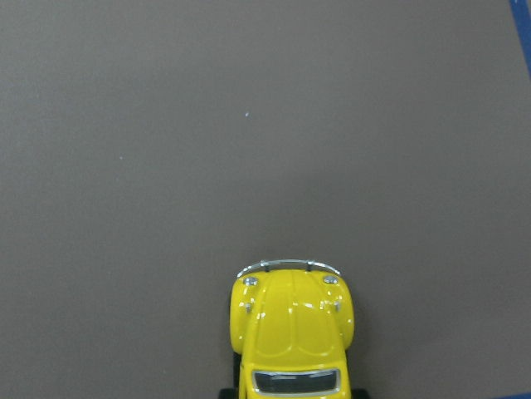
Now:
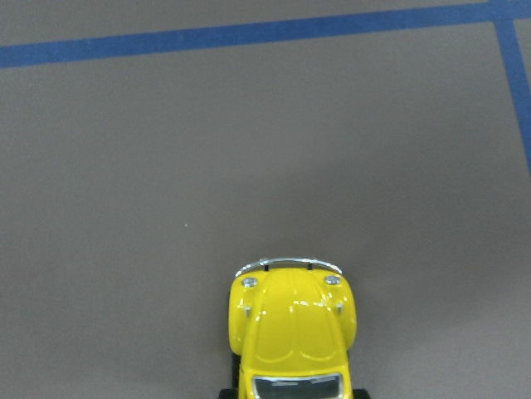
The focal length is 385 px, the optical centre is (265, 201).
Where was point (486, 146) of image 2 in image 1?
out of view
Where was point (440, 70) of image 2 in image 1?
out of view
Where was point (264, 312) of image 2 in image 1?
moved
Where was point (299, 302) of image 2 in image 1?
moved
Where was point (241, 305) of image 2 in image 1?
moved
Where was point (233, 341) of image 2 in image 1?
moved
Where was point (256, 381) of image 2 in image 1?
moved
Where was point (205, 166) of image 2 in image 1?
out of view
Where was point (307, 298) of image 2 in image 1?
moved
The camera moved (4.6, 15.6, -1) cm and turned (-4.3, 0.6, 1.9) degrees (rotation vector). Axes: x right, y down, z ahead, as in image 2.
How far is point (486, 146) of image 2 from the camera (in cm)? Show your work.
In image 1: out of view, so can't triangulate
Depth ≈ 18.2 cm
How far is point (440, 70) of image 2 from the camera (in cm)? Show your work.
In image 1: out of view, so can't triangulate
Depth ≈ 18.4 cm
